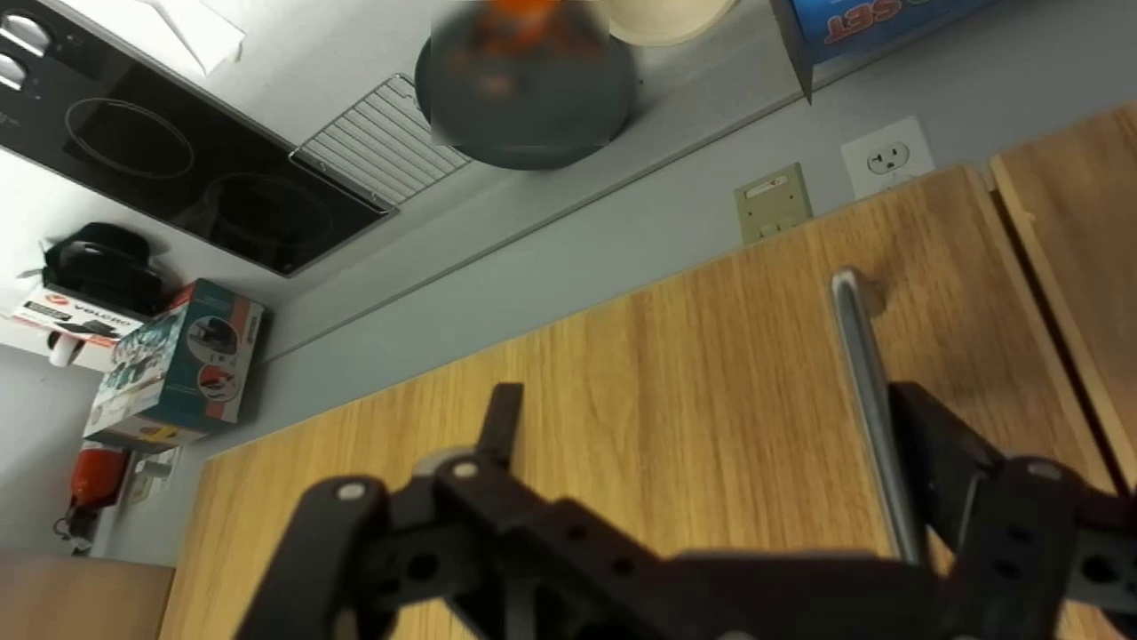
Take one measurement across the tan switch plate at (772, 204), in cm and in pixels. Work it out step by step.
Physical size ≈ 7.0 cm
Edge pixels: (738, 219), (806, 189)
Size in pixels = √((806 - 738)² + (219 - 189)²) = 74 px
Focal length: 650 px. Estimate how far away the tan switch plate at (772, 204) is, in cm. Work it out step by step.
Depth = focal length × physical size / size in pixels = 650 × 7.0 / 74 = 61.5 cm
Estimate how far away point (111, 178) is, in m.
0.935
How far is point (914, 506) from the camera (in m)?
0.140
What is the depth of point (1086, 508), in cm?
11.1
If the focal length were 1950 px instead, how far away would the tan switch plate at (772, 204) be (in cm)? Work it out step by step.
Depth = focal length × physical size / size in pixels = 1950 × 7.0 / 74 = 184.5 cm
